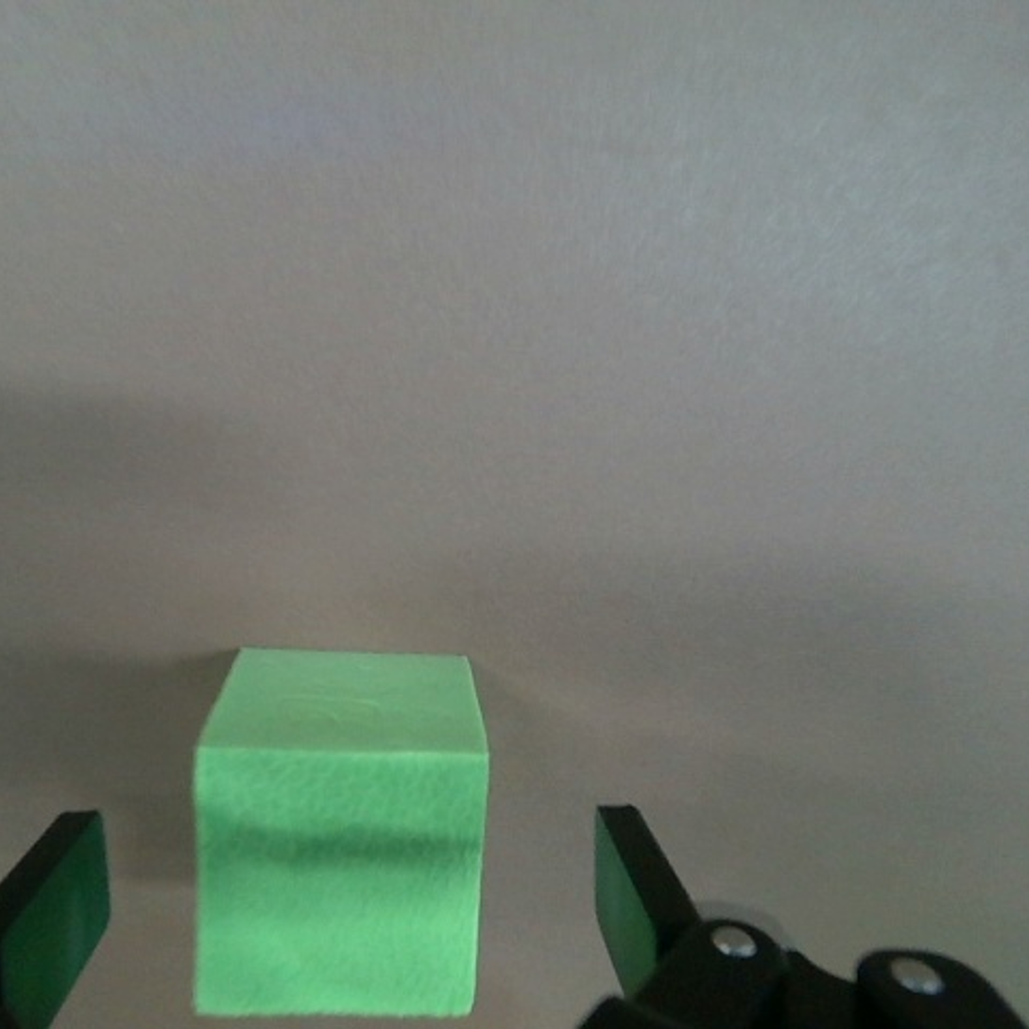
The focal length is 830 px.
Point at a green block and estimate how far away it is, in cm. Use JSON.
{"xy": [344, 762], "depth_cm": 15.3}
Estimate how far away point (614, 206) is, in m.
0.195
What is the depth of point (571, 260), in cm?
19.7
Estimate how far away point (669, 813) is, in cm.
23.5
